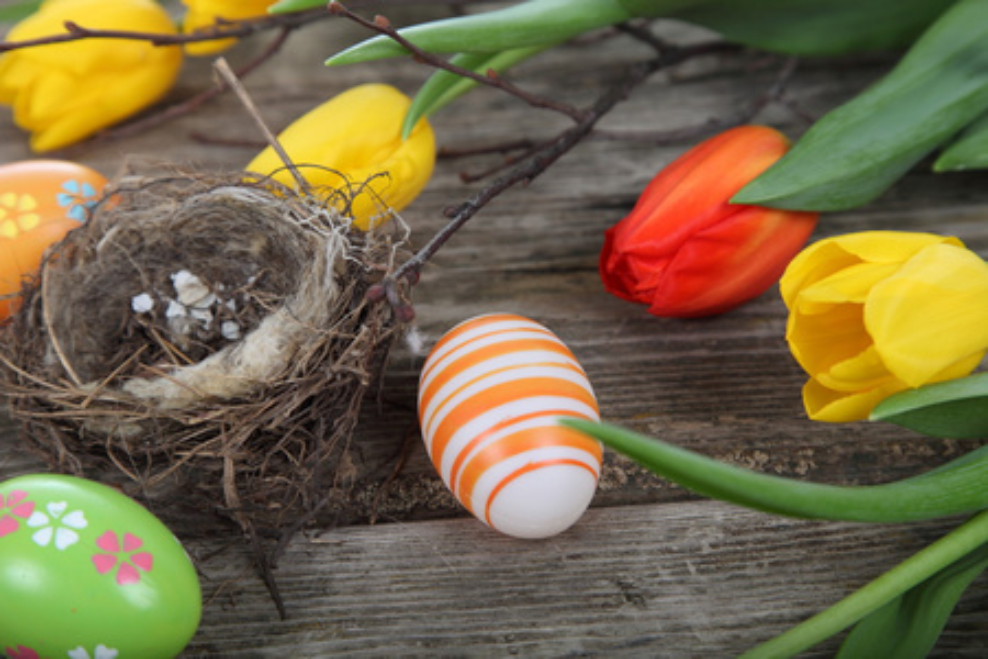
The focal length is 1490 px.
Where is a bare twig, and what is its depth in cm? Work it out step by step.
Position in the image: (536, 165)
Opposite edges: (374, 297), (721, 42)
Apparent span = √((721 − 374)² + (297 − 42)²) = 431 px
Real span ≈ 12.4 cm
Distance = focal length × real span ÷ apparent span = 1490 × 12.4 ÷ 431 = 42.9 cm
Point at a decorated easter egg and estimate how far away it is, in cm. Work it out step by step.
Position in the image: (510, 425)
Opposite edges: (470, 319), (552, 534)
Apparent span = √((552 − 470)² + (534 − 319)²) = 230 px
Real span ≈ 5.7 cm
Distance = focal length × real span ÷ apparent span = 1490 × 5.7 ÷ 230 = 36.9 cm
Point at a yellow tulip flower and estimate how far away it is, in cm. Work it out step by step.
Position in the image: (358, 152)
Opposite edges: (251, 161), (433, 159)
Apparent span = √((433 − 251)² + (161 − 159)²) = 182 px
Real span ≈ 5.3 cm
Distance = focal length × real span ÷ apparent span = 1490 × 5.3 ÷ 182 = 43.4 cm
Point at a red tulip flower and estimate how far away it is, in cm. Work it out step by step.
Position in the image: (705, 231)
Opposite edges: (622, 297), (789, 143)
Apparent span = √((789 − 622)² + (297 − 143)²) = 227 px
Real span ≈ 6.2 cm
Distance = focal length × real span ÷ apparent span = 1490 × 6.2 ÷ 227 = 40.7 cm
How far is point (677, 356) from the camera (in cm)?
43.0
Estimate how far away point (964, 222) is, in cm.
46.3
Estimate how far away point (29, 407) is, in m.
0.390
